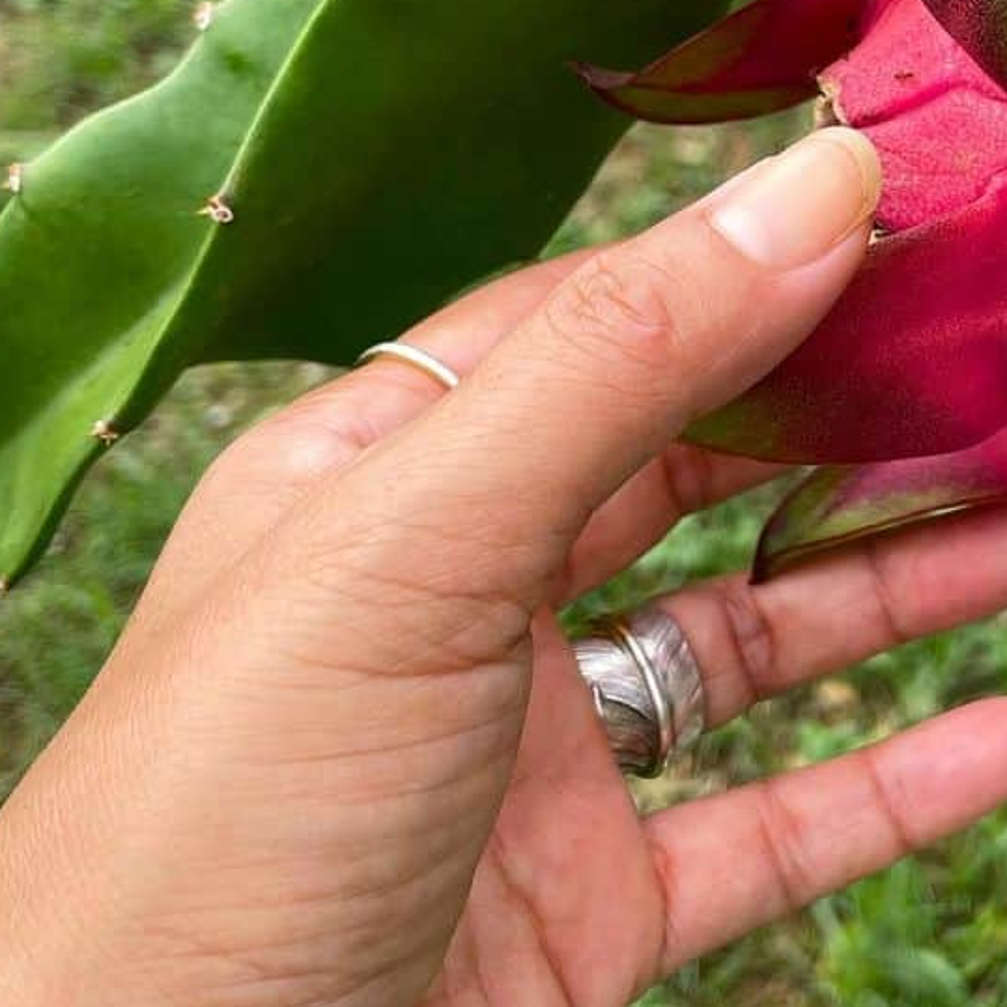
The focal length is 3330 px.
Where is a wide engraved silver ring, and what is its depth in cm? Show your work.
Location: (643, 686)
Endpoints: (624, 617), (664, 768)
Size in pixels = √((664 - 624)² + (768 - 617)²) = 156 px
Actual size ≈ 1.8 cm
Depth = focal length × actual size / size in pixels = 3330 × 1.8 / 156 = 38.4 cm
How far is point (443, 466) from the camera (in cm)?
28.3
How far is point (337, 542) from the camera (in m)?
0.287
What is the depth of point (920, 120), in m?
0.260
